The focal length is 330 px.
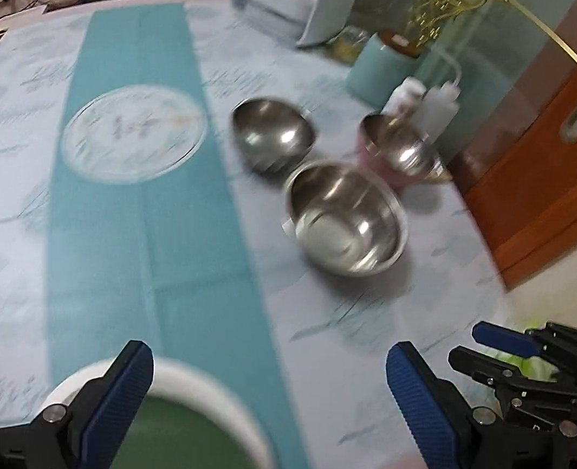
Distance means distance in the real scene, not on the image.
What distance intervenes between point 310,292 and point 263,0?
59.7cm

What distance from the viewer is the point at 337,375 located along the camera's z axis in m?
0.32

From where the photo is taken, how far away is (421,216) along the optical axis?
1.539 ft

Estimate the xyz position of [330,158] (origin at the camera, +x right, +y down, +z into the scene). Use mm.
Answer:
(62, -111, 475)

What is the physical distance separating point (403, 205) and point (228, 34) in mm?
498

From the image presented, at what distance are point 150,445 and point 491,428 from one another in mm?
261

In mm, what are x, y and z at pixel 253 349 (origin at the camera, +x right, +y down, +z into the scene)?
(-34, 112, 310)

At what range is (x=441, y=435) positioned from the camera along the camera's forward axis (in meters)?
0.07

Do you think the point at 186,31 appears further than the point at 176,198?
Yes

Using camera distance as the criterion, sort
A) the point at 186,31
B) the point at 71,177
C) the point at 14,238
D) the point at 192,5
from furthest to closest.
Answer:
the point at 192,5 > the point at 186,31 > the point at 71,177 > the point at 14,238

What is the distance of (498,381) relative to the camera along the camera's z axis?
0.537 feet

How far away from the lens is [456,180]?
58.7cm

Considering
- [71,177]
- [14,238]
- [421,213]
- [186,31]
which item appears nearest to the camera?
[14,238]

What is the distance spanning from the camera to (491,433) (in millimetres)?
62

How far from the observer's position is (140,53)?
0.51m

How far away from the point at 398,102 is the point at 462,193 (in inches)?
8.15

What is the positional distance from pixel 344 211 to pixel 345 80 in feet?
1.14

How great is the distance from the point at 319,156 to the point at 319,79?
219mm

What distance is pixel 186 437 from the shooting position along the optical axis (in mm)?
229

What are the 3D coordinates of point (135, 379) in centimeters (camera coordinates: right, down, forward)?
(-4.9, 4.7, 9.3)

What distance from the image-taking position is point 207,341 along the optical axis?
0.30 m

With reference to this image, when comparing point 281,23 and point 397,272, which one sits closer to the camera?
point 397,272

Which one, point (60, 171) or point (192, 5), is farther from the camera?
point (192, 5)
